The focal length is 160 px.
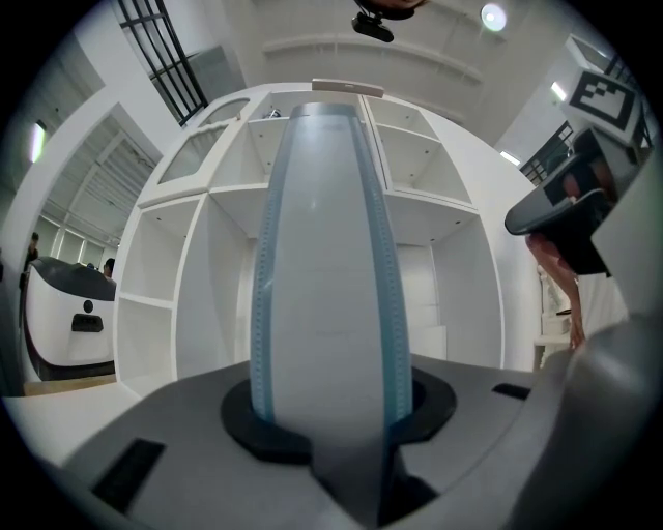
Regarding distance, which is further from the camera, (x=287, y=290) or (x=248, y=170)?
(x=248, y=170)

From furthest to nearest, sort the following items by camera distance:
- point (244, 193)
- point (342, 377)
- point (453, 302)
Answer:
point (453, 302) > point (244, 193) > point (342, 377)

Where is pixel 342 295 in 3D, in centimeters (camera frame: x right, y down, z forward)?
(0.4, 1.4, 7.7)

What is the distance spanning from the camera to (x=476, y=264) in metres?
0.345

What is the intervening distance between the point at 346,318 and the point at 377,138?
503 millimetres

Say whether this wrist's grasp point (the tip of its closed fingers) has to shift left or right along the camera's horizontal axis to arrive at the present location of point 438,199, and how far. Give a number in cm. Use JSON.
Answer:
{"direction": "right", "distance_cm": 24.2}

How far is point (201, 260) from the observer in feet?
0.895

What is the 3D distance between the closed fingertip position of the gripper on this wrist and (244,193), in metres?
0.344

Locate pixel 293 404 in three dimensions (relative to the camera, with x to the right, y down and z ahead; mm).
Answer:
(-20, 68, 62)

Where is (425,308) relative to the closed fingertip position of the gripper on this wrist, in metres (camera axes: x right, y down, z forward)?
(0.312, 0.094, 0.380)

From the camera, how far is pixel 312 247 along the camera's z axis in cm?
8.3

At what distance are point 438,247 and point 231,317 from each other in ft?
2.347

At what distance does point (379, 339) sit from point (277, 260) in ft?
0.218

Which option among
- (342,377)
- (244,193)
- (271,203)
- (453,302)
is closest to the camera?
(342,377)

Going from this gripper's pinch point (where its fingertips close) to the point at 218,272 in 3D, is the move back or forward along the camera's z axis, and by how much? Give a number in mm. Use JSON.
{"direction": "forward", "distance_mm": 224}

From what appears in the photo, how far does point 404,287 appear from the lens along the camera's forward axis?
50.6 cm

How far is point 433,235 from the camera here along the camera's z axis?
0.461m

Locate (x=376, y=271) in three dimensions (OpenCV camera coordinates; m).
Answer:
(0.023, 0.003, 0.081)

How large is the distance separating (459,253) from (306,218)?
51.8 cm

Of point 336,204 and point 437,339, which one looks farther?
point 437,339

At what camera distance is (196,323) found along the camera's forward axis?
247 millimetres

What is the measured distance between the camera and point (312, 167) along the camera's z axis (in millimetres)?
96

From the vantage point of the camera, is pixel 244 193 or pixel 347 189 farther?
pixel 244 193

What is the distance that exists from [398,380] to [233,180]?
0.529 meters

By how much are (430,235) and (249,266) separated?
1.998ft

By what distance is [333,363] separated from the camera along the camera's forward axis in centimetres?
6.8

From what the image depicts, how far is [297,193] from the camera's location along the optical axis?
91 mm
